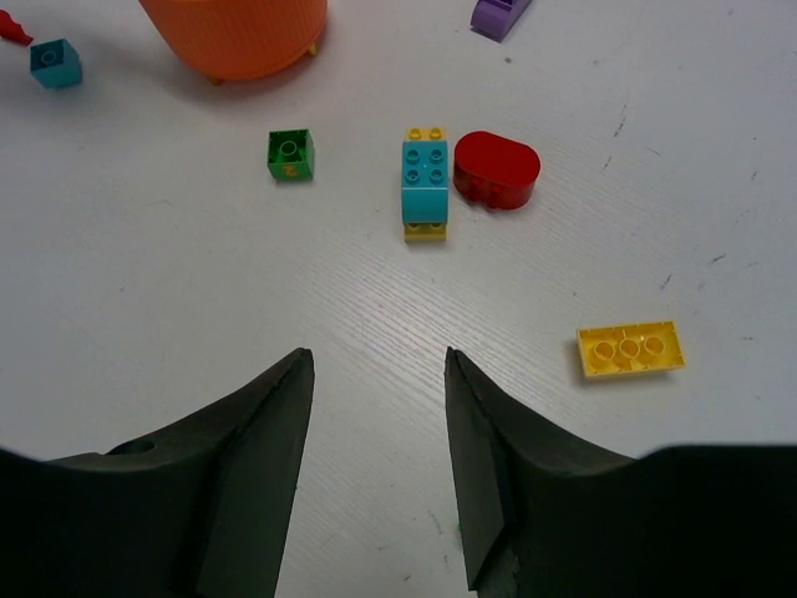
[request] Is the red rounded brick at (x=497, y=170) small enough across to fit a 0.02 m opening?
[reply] no
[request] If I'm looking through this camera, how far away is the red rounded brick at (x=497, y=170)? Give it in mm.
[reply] That's 349 mm.
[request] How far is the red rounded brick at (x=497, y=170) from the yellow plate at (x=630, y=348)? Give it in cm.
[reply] ~15.3 cm
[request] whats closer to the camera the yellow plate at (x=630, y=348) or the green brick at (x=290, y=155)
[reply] the yellow plate
